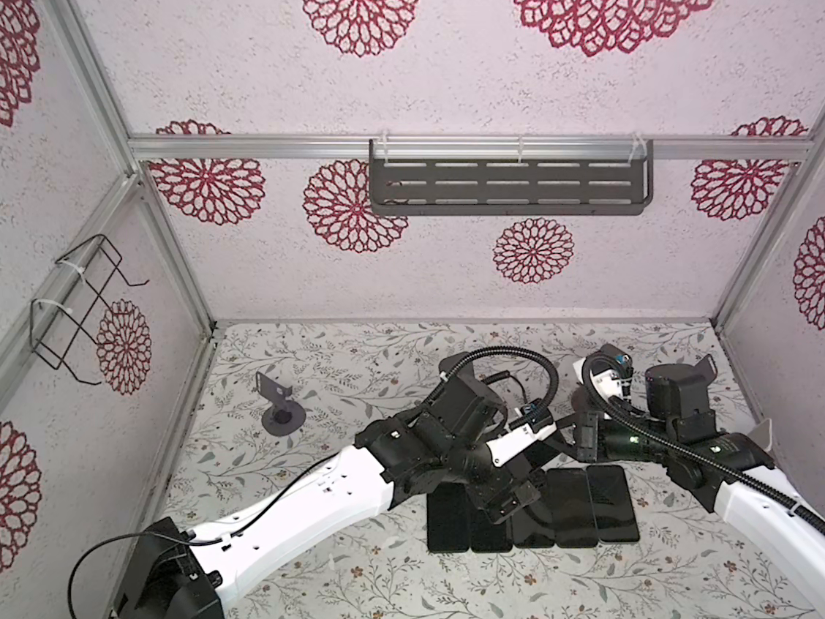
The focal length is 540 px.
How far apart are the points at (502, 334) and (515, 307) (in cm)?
8.8
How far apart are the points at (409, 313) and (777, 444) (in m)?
0.818
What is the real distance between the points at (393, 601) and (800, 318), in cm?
89.7
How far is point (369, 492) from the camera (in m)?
0.512
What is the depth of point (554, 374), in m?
0.598
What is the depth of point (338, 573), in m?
0.878
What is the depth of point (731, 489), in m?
0.543
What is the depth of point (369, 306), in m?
1.261
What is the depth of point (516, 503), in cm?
67.6
